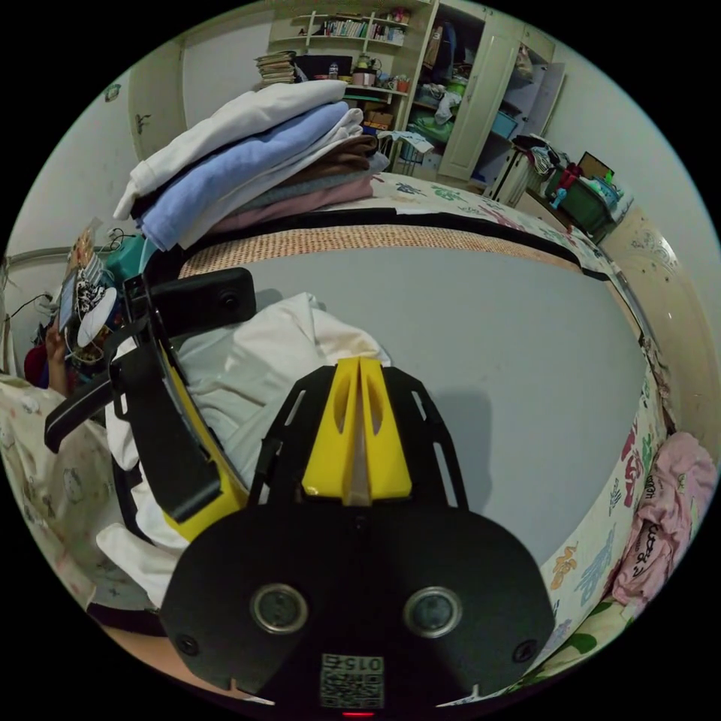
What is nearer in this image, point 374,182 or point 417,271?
point 417,271

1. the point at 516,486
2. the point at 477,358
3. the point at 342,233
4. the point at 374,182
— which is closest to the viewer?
the point at 516,486

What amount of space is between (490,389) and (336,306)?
301 millimetres

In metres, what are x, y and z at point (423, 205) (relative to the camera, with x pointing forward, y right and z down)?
(0.605, 0.247, -0.584)

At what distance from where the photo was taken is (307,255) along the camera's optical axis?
41.3 cm

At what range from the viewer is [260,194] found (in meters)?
0.405

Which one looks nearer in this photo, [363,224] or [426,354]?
[426,354]

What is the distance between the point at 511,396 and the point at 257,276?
533 mm

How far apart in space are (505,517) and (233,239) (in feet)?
2.688

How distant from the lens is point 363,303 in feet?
1.197

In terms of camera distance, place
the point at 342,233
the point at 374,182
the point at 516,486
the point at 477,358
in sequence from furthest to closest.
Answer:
the point at 374,182 → the point at 342,233 → the point at 477,358 → the point at 516,486

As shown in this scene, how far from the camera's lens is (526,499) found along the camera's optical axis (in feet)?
0.764

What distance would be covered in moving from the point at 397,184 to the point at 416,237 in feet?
1.597

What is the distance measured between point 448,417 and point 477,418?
0.052 meters

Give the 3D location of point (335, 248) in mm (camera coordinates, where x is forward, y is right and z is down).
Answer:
(437, -45, -271)

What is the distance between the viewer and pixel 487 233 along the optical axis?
0.608 metres

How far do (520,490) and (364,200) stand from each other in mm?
848

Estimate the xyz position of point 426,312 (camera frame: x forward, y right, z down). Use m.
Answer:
(0.371, 0.133, -0.103)

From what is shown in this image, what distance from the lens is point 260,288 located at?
1.184 ft

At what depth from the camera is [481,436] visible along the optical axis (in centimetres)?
27.7

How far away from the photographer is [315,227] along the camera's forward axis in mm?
499

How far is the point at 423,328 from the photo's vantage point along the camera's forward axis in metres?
0.353

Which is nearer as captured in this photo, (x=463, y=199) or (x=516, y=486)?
(x=516, y=486)
